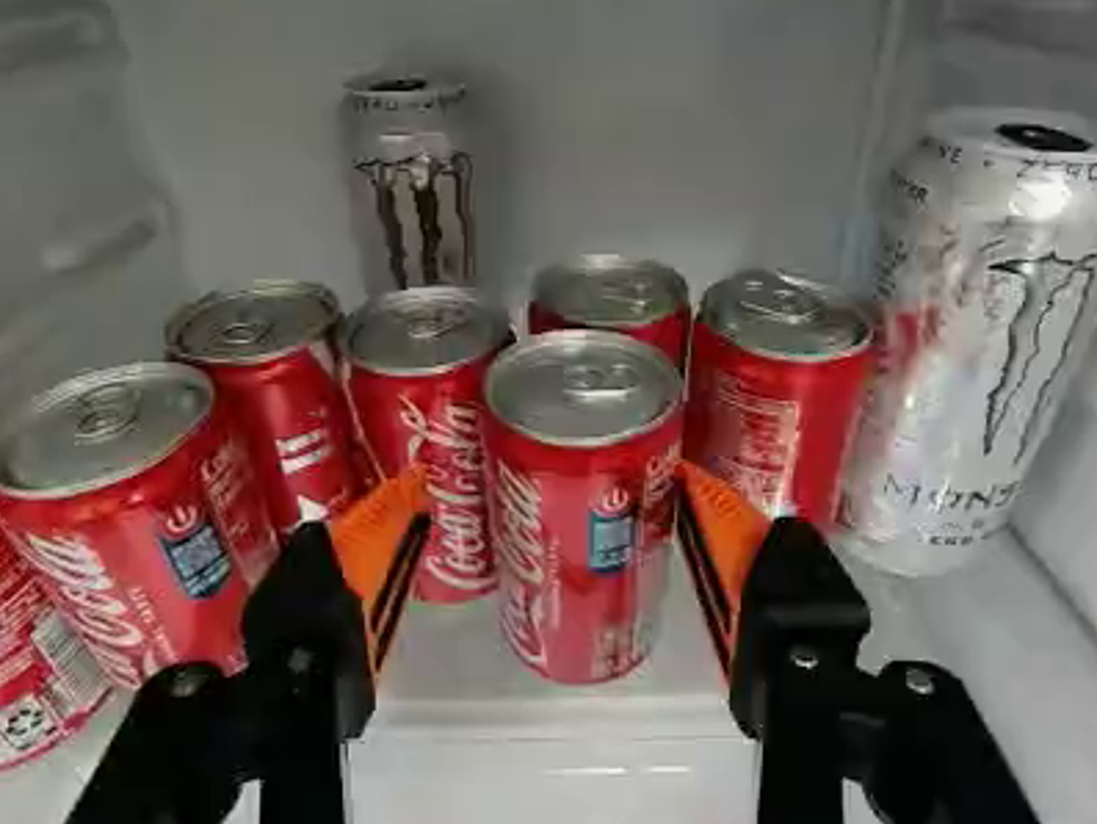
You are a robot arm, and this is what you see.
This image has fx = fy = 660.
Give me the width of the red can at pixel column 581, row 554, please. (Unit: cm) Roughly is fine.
5
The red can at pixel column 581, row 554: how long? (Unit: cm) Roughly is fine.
10
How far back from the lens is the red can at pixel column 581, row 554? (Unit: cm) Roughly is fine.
18
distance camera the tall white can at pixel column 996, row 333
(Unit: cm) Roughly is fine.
19
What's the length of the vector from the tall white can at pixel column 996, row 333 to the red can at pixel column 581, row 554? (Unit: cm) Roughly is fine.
13
